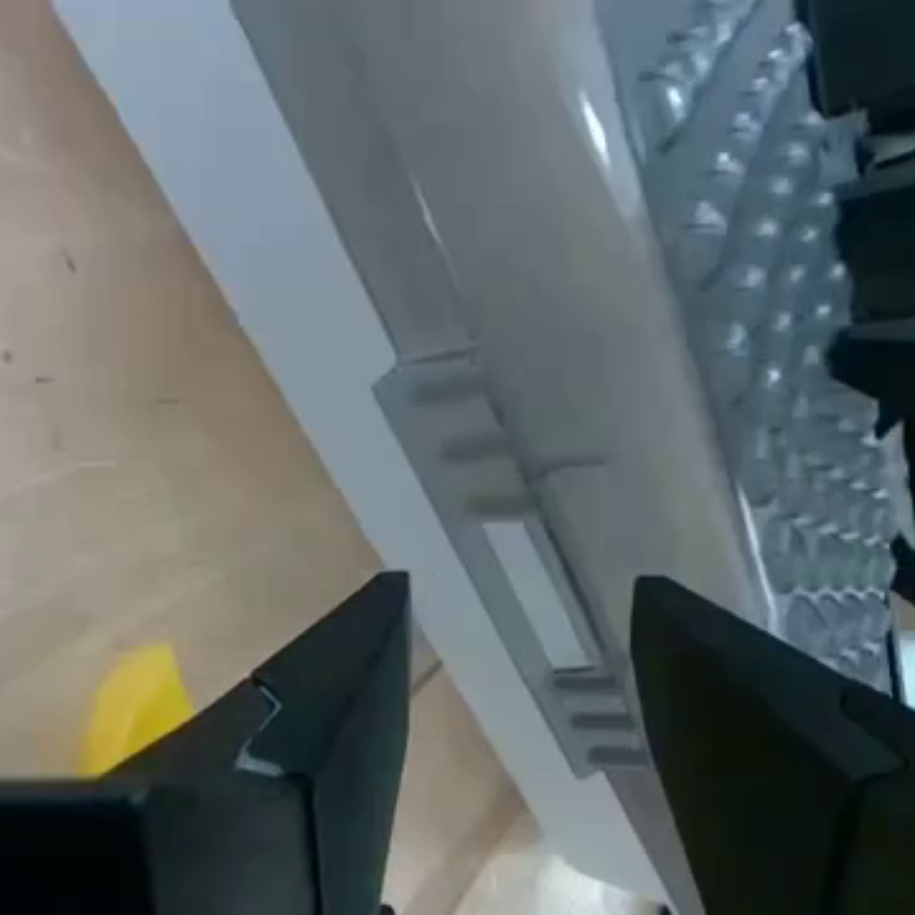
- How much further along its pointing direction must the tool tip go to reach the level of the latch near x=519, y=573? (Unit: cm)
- The latch near x=519, y=573 is 1.9 centimetres ahead.
